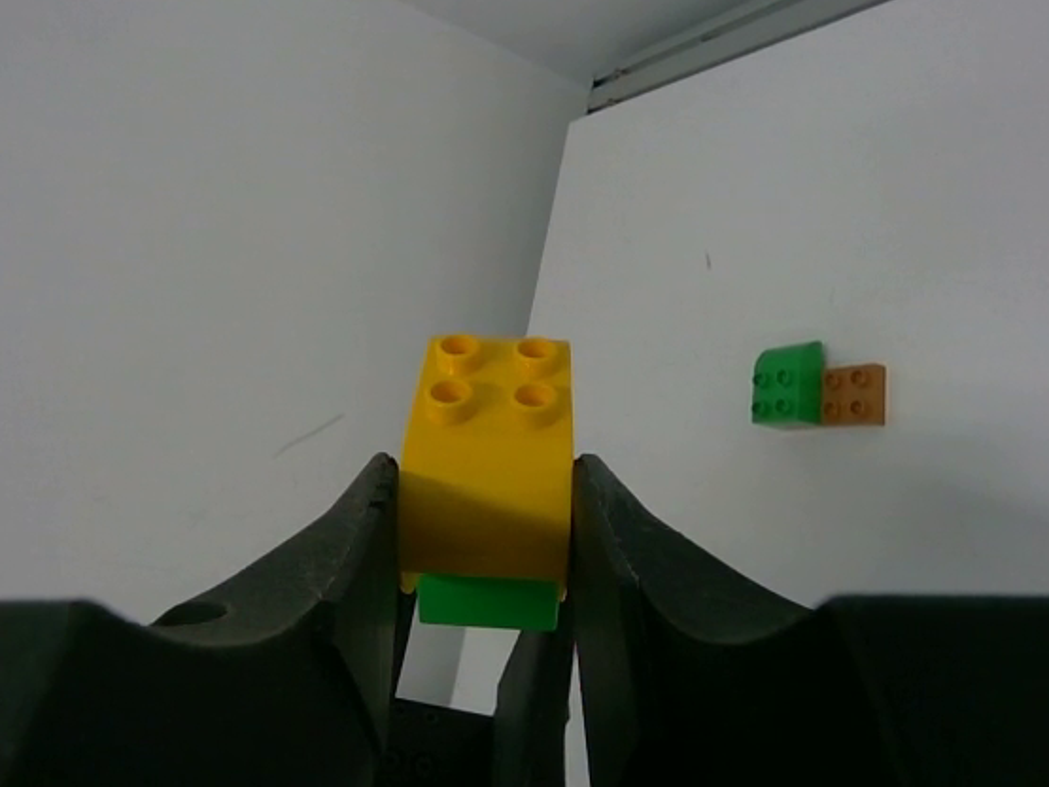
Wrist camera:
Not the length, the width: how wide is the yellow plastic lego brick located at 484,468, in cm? 3.2 cm
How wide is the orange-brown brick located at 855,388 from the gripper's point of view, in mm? 31 mm
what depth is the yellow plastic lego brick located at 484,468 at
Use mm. 138 mm
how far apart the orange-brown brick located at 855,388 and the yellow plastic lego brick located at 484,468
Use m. 0.314 m
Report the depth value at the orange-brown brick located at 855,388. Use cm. 38.8 cm
